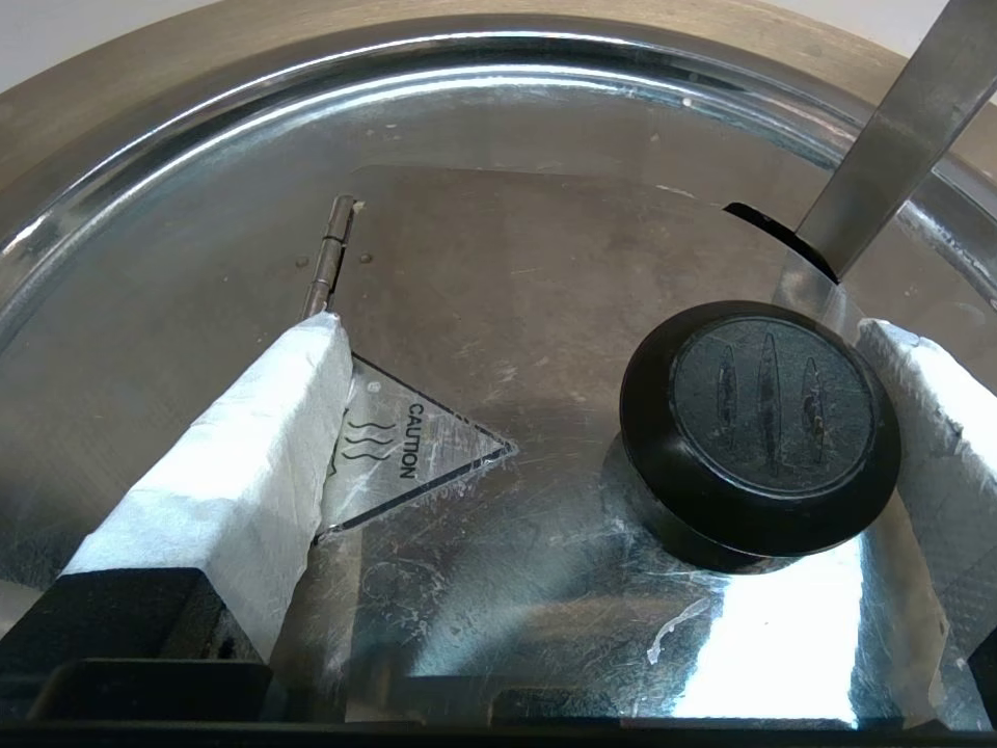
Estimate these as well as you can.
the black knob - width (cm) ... 4.4
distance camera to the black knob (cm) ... 10.9
